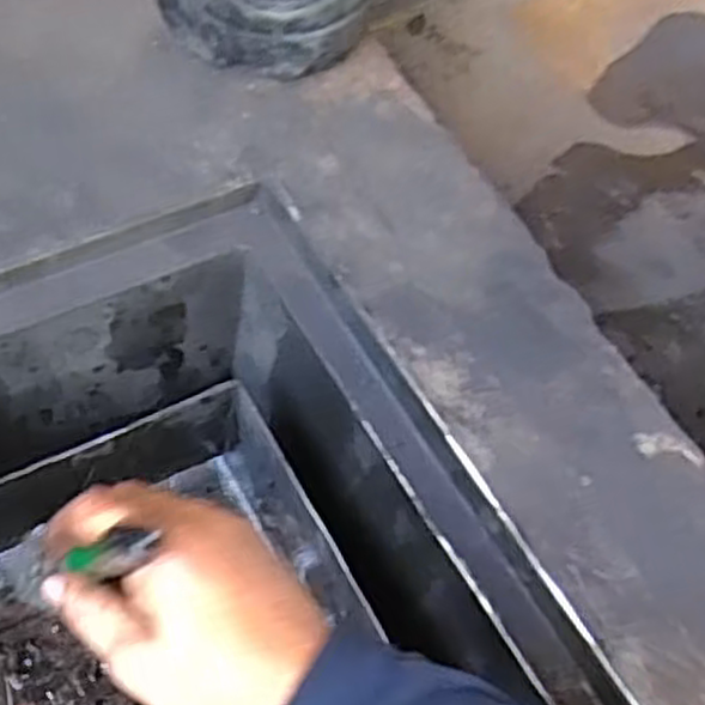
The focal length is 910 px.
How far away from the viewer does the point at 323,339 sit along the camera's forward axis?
24.41 inches

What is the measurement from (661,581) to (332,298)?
264 millimetres

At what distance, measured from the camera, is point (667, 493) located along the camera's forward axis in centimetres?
56.6

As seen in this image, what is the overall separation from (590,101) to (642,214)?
0.461 feet

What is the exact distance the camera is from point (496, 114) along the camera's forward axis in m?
0.930

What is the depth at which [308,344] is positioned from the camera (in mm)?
623

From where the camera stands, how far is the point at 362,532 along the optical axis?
65.8cm

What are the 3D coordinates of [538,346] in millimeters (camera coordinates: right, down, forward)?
(111, 0, 609)

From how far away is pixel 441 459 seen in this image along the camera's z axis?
1.892 ft

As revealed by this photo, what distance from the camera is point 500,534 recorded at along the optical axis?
21.80 inches

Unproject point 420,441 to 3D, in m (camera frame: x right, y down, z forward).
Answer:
(0.040, 0.057, 0.583)

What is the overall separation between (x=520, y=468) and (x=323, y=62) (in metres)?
0.317

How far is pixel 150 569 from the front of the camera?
0.346 metres

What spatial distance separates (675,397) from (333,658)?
498 mm

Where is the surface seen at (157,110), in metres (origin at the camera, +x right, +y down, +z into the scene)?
(-0.141, -0.169, 0.663)

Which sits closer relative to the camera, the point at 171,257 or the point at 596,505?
the point at 596,505

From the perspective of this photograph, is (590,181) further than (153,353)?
Yes

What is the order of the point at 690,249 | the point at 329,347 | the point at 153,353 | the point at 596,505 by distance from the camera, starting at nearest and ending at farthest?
the point at 596,505 → the point at 329,347 → the point at 153,353 → the point at 690,249

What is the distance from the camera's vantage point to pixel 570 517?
544 mm

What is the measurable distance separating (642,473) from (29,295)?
1.295ft

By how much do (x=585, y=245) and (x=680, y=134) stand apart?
16.1cm

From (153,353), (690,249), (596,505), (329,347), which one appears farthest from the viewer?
(690,249)

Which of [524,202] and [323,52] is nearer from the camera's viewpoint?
[323,52]
